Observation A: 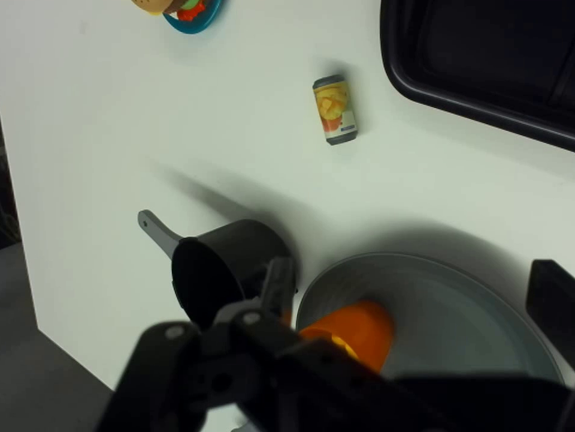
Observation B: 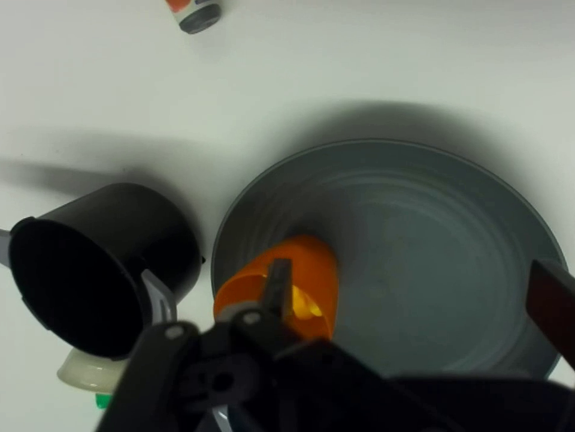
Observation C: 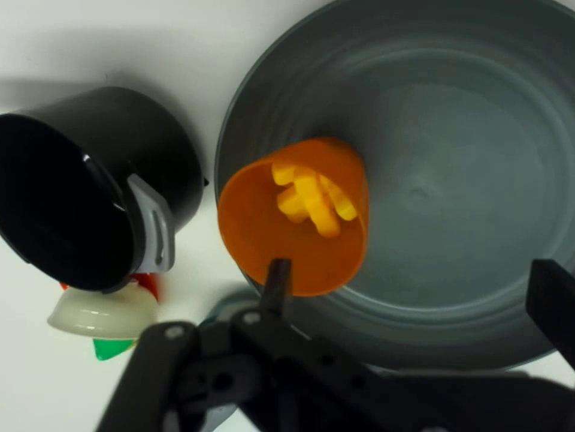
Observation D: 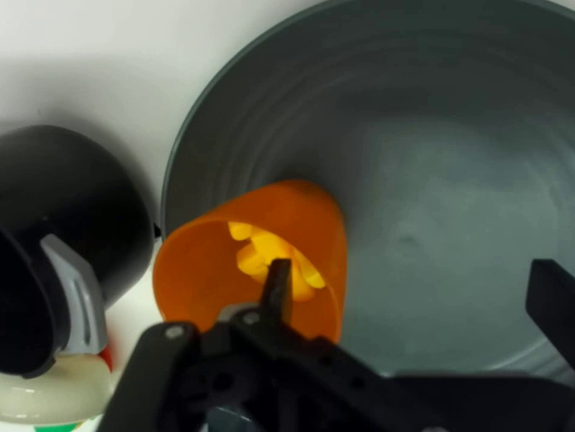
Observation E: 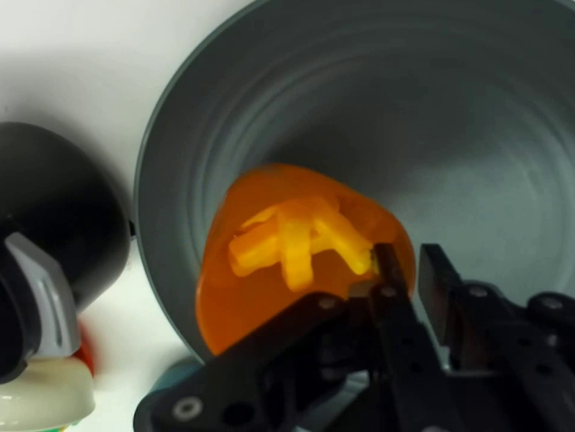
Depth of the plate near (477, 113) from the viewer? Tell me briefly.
190 millimetres.

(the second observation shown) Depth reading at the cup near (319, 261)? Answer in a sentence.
It's roughly 298 millimetres from the lens.

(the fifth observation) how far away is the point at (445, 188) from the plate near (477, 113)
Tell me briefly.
38 millimetres

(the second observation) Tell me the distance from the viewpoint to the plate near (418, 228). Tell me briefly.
About 306 millimetres from the camera.

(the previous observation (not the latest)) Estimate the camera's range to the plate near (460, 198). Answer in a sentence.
Its depth is about 212 millimetres.

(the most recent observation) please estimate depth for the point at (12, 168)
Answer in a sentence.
I'd say 210 millimetres.

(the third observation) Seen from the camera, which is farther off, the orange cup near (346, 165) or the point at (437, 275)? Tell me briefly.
Probably the point at (437, 275).

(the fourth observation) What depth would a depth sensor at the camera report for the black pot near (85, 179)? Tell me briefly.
Maybe 228 millimetres.

